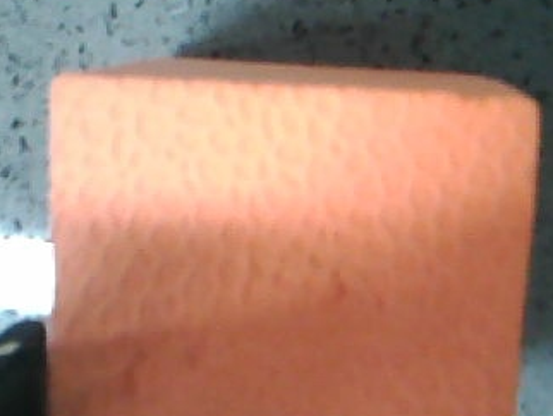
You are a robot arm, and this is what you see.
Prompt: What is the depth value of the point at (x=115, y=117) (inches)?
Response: 4.1

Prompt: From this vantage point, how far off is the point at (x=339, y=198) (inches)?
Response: 4.0

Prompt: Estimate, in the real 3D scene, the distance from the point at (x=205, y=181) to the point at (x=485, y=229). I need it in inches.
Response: 1.4

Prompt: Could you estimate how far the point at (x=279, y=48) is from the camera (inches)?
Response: 6.3

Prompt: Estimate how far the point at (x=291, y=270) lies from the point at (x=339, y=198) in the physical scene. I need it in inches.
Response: 0.4

